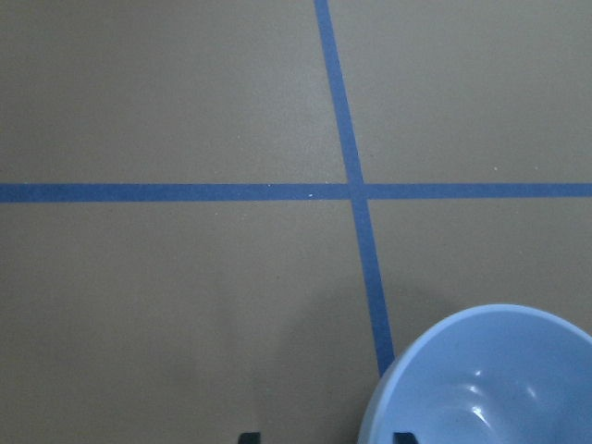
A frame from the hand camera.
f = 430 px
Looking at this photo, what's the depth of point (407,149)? about 10.5 inches
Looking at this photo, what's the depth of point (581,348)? about 7.4 inches
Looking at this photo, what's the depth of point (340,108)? about 10.5 inches
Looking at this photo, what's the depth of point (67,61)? about 9.3 inches
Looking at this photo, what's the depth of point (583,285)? about 10.3 inches
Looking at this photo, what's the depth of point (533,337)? about 7.6 inches
